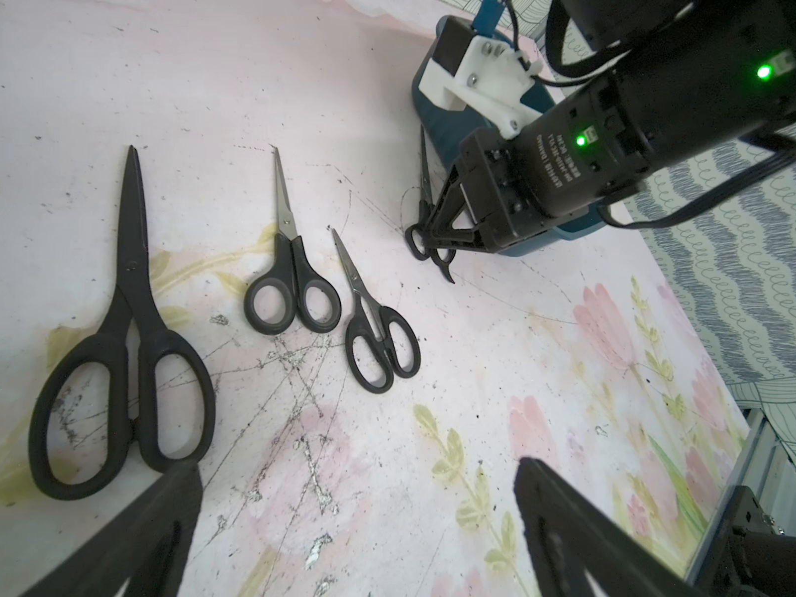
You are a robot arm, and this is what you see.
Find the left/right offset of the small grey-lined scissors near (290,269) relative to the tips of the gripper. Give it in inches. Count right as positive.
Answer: -1.7
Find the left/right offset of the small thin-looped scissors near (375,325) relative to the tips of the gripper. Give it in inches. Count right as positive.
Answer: 0.5
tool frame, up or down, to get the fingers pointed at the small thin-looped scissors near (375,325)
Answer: down
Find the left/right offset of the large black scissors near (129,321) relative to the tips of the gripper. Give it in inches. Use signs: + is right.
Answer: -4.6
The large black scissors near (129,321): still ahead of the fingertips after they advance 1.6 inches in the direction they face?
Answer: Yep
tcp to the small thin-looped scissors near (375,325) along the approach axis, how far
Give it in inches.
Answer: 5.8
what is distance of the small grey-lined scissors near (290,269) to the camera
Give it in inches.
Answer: 8.7
